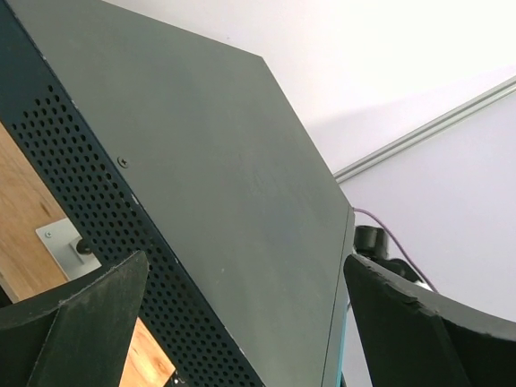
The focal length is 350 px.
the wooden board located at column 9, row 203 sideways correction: 29 centimetres to the left
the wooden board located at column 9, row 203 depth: 42 centimetres
